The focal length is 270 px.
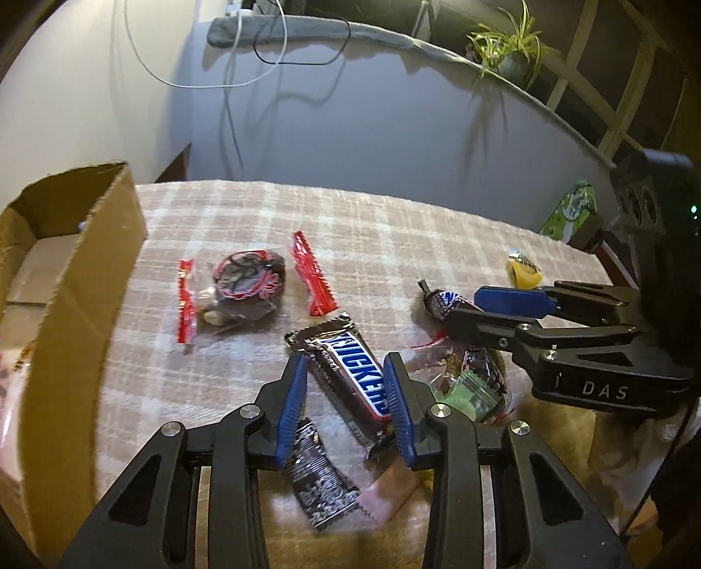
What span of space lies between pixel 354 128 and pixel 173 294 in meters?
0.56

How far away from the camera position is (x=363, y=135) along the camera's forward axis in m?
0.56

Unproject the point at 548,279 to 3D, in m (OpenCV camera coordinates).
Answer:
(0.232, -0.012, 0.244)

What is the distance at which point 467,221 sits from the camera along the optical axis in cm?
26.7

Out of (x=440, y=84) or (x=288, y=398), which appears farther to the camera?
(x=440, y=84)

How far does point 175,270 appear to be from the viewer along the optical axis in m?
0.15

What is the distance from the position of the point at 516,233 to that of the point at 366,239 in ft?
0.70

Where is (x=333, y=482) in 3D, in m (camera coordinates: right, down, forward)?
(-0.005, 0.086, 0.098)

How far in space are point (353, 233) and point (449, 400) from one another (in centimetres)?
14.5

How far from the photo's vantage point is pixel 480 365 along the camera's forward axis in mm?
122

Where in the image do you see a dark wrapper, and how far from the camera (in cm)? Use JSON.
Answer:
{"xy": [320, 477], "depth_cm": 9.9}

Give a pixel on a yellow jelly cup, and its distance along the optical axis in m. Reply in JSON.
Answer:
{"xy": [524, 269], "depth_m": 0.214}

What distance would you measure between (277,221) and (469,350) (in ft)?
0.53

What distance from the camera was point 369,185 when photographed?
0.67m

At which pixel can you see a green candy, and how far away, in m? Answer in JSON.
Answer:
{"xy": [469, 390], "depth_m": 0.113}

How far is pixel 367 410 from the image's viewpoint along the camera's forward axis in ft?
0.37

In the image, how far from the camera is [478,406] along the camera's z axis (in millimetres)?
109

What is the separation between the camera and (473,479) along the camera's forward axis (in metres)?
0.05

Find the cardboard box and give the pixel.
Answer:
(66,280)

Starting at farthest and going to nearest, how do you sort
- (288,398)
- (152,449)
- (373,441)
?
1. (373,441)
2. (288,398)
3. (152,449)

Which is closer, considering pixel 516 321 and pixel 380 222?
pixel 516 321
